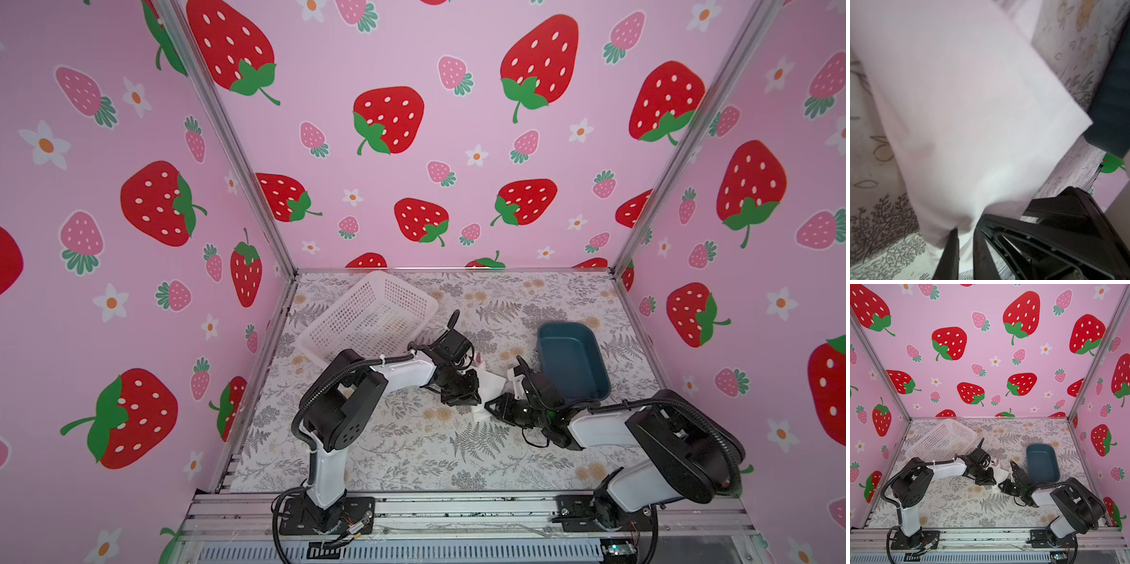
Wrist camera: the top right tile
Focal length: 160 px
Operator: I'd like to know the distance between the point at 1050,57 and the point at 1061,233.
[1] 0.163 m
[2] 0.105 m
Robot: 2
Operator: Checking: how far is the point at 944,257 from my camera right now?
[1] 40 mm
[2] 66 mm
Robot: 2
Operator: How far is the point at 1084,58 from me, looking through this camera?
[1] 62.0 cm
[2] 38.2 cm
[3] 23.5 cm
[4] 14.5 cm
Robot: 4
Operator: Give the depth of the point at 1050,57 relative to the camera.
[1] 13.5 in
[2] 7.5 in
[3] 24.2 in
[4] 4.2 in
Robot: 4
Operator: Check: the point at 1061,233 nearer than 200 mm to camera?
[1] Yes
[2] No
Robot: 1
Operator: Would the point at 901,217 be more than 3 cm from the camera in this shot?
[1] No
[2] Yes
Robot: 2
